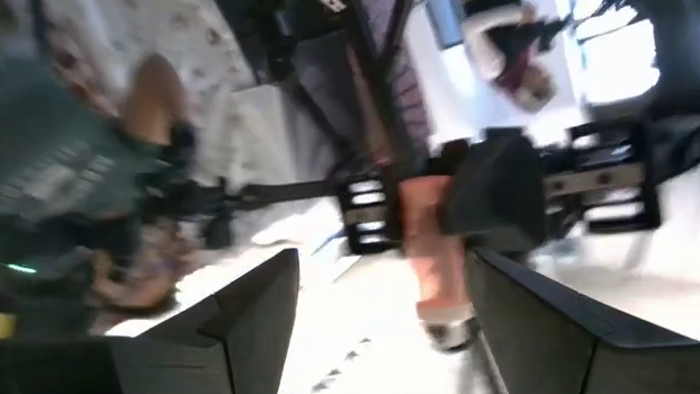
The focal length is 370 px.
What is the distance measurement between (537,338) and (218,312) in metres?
0.06

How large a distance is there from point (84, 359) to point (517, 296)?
0.250 ft

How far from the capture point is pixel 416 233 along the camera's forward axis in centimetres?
16.9

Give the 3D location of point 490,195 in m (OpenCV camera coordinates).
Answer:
(0.065, -0.001, 0.168)

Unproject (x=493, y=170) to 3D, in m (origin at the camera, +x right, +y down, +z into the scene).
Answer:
(0.067, -0.012, 0.171)

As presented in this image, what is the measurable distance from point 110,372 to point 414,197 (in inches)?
5.80

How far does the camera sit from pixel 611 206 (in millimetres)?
186

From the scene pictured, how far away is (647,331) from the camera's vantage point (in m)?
0.06

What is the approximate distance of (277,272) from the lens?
0.282ft

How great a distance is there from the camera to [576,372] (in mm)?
62

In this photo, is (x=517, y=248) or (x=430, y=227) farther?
(x=517, y=248)

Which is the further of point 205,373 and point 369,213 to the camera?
point 369,213

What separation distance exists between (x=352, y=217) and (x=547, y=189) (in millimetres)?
124

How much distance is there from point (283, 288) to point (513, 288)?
52 millimetres

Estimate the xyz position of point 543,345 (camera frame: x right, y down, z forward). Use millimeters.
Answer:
(38, 29, 70)

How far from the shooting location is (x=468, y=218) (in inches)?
6.11

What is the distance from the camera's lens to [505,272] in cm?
8.5

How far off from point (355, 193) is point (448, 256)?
0.11m

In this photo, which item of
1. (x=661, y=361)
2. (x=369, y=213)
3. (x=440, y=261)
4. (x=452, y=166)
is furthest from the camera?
(x=369, y=213)

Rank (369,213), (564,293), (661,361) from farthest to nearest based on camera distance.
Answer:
(369,213), (564,293), (661,361)

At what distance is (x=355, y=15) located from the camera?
23.10 inches

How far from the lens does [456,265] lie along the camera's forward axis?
0.16 metres

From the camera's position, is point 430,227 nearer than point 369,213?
Yes
